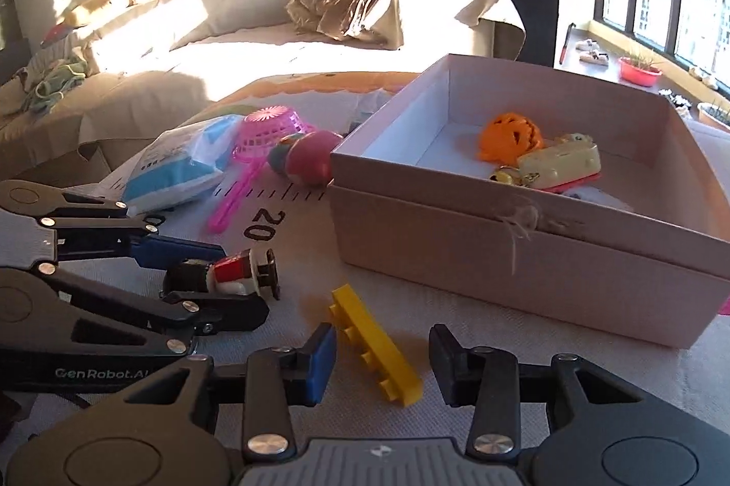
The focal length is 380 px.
estimated width of the brick (m): 0.015
the brick depth value (m): 0.152
